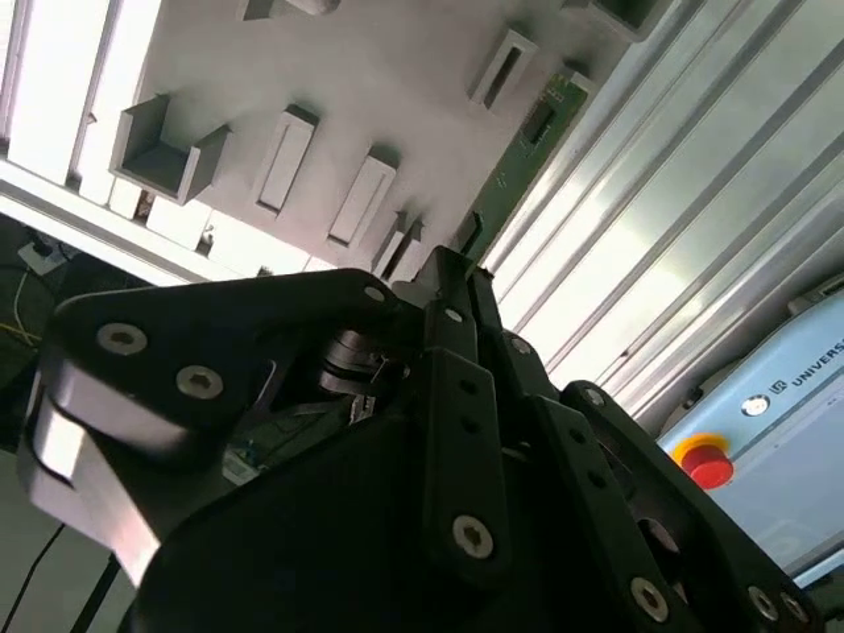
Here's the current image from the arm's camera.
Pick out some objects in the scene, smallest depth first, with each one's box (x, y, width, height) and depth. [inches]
gray rectangular block: [469, 29, 69, 80], 9.6 in
gray slotted block: [111, 95, 118, 109], 10.4 in
gray rectangular block: [252, 108, 64, 106], 10.6 in
gray rectangular block: [328, 156, 69, 91], 11.0 in

